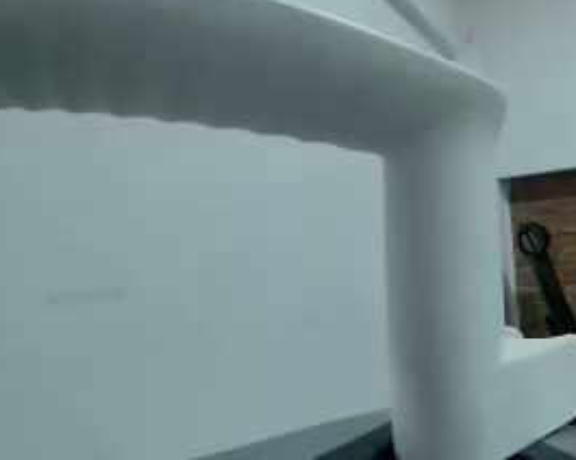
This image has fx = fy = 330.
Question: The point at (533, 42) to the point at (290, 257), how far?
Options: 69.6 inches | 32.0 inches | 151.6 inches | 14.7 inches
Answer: 69.6 inches

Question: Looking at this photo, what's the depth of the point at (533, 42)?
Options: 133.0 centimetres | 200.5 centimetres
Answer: 133.0 centimetres

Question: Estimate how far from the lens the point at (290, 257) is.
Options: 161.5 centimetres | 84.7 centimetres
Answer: 84.7 centimetres

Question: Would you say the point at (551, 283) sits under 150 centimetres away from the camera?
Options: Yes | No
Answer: Yes

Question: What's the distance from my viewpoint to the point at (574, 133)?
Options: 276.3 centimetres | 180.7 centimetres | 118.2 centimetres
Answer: 118.2 centimetres

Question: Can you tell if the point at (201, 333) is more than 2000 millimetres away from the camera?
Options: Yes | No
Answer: No

